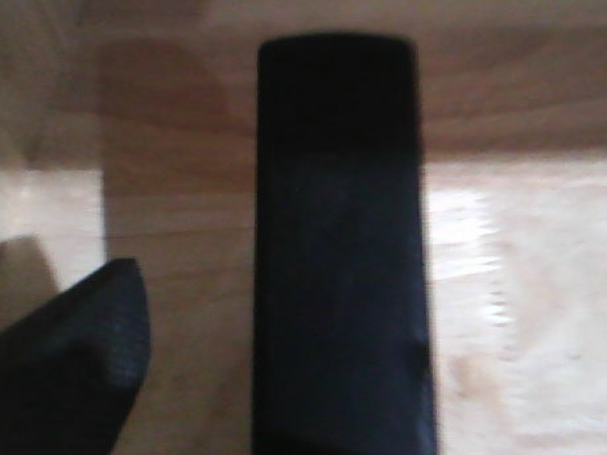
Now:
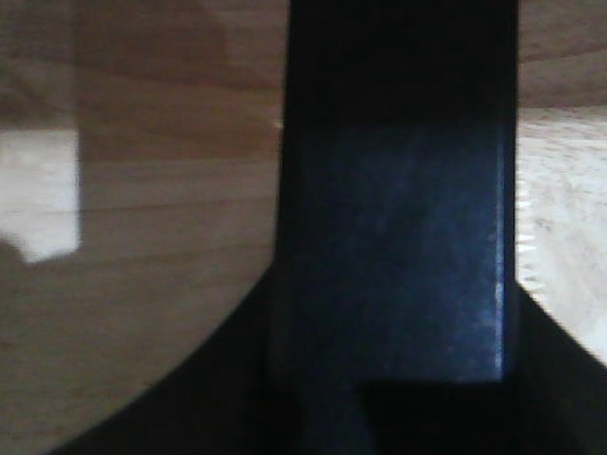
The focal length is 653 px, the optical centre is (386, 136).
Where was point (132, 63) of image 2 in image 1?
[164, 116]
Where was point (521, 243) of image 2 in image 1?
[490, 263]
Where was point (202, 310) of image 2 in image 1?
[221, 318]
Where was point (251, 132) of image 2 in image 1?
hidden
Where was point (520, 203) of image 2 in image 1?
[488, 230]
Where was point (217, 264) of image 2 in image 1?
[233, 280]
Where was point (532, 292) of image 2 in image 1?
[497, 303]
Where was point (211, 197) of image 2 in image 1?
[229, 225]
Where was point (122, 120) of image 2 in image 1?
[155, 162]
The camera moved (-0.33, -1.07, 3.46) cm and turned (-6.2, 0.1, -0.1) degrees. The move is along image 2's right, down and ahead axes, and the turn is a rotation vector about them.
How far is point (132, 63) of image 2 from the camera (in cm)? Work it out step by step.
In image 1: (164, 116)
Lens distortion: small
With the camera's turn undone = (164, 116) rotated by (6.2, -0.1, 0.1) degrees = (161, 44)
Disparity in x = 161 − 132 = 29 px
Pixels from centre = 161 − 386 = -225 px
Depth = (focal length × move right − pixels from centre × move ahead) ÷ disparity = (653 × (-0.33) − (-225) × 3.46) ÷ 29 = (-215.49 − (-778.5)) ÷ 29 = 563.01 ÷ 29 = 19.4 cm
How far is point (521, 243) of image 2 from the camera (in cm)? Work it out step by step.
In image 1: (490, 263)
Lens distortion: small
With the camera's turn undone = (490, 263) rotated by (6.2, -0.1, 0.1) degrees = (487, 191)
Disparity in y = 191 − 243 = -52 px
Pixels from centre = 191 − 136 = 55 px
Depth = (focal length × move down − pixels from centre × move ahead) ÷ disparity = (653 × (-1.07) − 55 × 3.46) ÷ (-52) = (-698.71 − 190.3) ÷ (-52) = -889.01 ÷ (-52) = 17.1 cm
